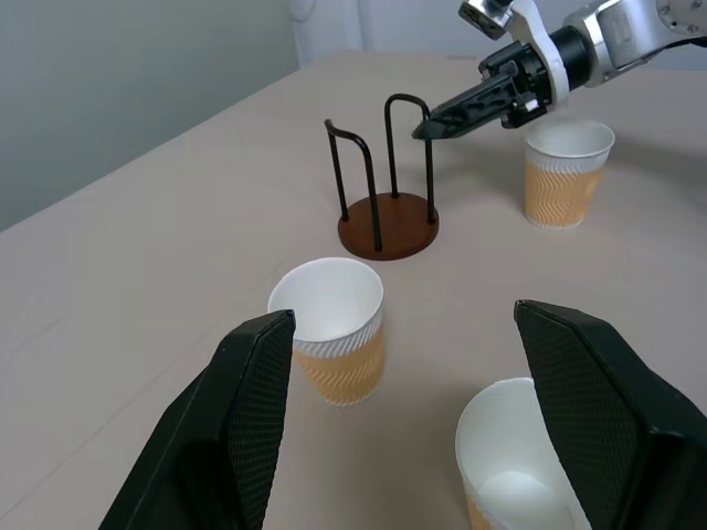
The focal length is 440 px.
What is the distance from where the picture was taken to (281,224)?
457mm

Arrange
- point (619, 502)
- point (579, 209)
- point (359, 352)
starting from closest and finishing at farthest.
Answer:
point (619, 502) < point (359, 352) < point (579, 209)

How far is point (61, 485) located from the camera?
0.941ft

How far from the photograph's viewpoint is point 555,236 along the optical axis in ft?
1.27

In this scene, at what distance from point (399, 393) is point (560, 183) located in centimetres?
21.9

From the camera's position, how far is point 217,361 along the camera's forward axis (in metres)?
0.07

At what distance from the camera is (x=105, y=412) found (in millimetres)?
322

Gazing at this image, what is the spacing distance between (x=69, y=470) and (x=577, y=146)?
0.47m

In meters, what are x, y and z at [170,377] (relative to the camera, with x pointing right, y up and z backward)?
(-0.141, -0.085, -0.335)

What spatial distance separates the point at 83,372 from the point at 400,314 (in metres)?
0.26

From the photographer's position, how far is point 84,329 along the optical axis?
389 mm

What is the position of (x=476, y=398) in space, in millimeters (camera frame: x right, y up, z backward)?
(58, -63, -207)

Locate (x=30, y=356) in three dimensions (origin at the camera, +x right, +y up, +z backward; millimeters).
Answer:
(-282, -78, -376)

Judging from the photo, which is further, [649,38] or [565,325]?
[649,38]

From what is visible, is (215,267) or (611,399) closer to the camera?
(611,399)

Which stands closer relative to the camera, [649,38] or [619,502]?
[619,502]

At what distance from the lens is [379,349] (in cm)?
28.5

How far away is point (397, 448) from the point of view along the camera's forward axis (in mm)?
273

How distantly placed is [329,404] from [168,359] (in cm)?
14.1

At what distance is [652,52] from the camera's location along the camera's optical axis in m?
0.31

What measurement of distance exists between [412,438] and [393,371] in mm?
52

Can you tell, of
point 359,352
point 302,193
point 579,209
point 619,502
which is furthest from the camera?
point 302,193

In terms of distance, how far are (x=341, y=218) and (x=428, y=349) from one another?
6.80 inches
